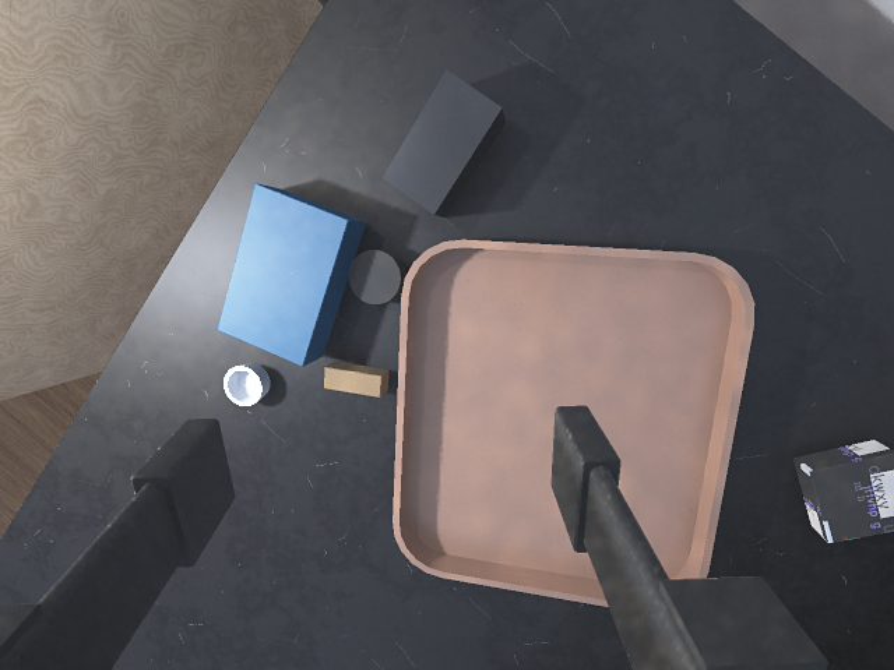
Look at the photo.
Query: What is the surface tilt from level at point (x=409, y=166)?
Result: 0 degrees
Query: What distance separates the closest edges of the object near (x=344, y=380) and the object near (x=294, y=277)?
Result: 0.5 inches
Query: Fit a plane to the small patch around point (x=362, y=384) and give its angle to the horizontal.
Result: 0 degrees
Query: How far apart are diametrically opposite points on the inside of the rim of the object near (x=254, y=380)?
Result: 1.3 inches
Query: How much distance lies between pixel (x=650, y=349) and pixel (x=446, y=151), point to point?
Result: 9.1 inches
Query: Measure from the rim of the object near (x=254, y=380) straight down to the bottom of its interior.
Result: 0.5 inches
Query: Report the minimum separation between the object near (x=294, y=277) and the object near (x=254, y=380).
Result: 1.3 inches
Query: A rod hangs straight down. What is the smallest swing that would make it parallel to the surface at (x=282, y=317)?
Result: 90 degrees
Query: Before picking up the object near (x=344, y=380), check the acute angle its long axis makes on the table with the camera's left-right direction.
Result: 6 degrees
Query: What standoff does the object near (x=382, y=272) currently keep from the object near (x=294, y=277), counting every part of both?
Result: 0.2 inches
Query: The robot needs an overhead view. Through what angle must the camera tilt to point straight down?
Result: 15 degrees
